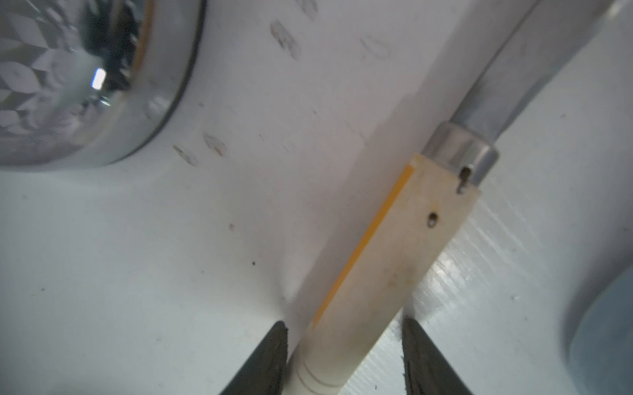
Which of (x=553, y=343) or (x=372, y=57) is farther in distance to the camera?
(x=553, y=343)

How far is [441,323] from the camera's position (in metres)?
0.090

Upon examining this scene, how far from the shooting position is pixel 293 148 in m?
0.074

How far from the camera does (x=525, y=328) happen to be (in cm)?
8.5

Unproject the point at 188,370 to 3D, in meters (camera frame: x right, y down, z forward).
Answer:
(-0.076, 0.085, 0.121)

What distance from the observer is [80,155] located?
0.234 feet

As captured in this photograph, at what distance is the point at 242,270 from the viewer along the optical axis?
94 mm

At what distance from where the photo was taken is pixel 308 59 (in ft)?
0.214

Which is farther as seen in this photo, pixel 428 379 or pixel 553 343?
pixel 553 343

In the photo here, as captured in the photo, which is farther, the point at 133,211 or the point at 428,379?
the point at 133,211

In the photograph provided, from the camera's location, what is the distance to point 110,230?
3.74 inches

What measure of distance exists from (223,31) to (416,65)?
0.188ft

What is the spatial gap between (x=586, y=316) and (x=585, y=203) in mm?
41

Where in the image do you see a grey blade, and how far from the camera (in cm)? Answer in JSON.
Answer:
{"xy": [514, 78], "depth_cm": 5.7}

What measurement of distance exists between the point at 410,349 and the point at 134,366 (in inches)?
5.94

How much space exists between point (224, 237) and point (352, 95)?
0.228 ft

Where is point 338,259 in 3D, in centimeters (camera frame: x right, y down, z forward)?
(0.5, 2.0, 8.6)
